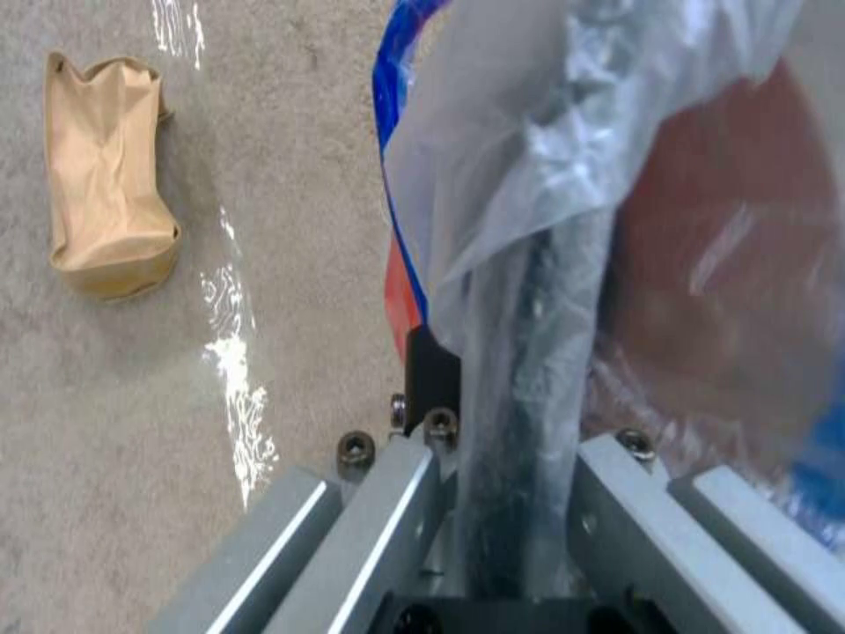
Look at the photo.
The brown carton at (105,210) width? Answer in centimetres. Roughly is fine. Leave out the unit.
9
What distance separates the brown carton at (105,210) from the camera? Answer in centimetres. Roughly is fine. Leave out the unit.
34
